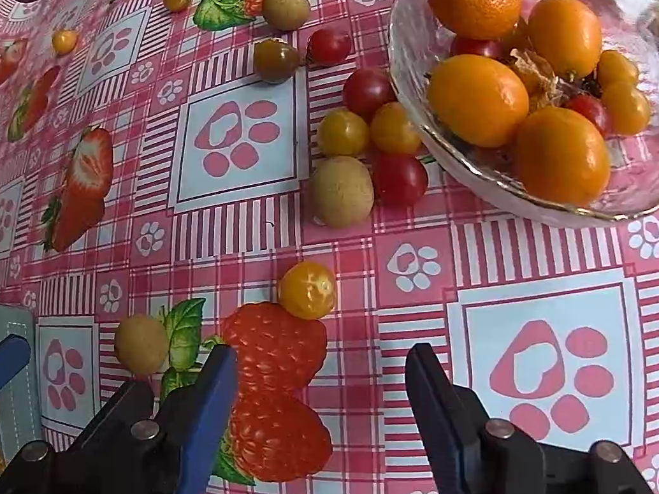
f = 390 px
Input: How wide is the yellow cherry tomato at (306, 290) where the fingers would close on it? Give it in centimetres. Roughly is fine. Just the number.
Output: 2
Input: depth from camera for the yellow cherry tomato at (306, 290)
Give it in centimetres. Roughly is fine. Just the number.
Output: 14
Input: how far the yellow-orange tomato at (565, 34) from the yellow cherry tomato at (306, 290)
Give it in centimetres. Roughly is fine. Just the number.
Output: 14
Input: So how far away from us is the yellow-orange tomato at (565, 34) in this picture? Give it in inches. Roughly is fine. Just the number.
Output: 4
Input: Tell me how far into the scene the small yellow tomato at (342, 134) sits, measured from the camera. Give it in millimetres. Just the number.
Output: 145
